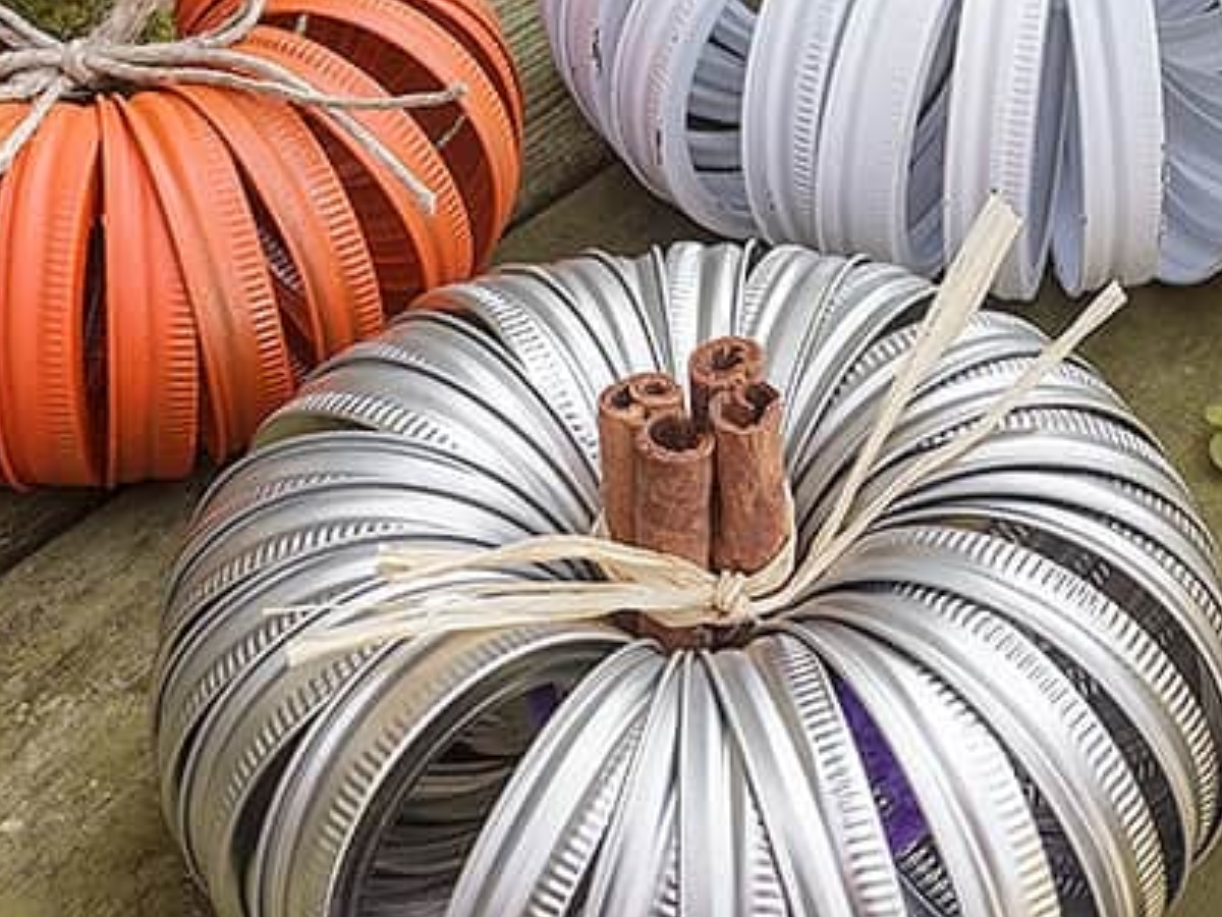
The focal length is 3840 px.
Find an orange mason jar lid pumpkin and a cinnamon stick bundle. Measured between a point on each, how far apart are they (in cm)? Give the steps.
Orange mason jar lid pumpkin: at (65, 148), depth ≈ 68.6 cm
Cinnamon stick bundle: at (698, 466), depth ≈ 58.6 cm
Difference across the image ≈ 12.1 cm
Depth difference = 68.6 - 58.6 = 10.0 cm
Straight-line distance = sqrt(difference across the image^2 + depth difference^2) = sqrt(12.1^2 + 10.0^2) = 15.7 cm
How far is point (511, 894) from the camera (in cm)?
58.0
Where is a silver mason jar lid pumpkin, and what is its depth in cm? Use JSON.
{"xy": [695, 787], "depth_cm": 58.0}
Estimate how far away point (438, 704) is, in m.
0.589
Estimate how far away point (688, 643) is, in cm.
61.0
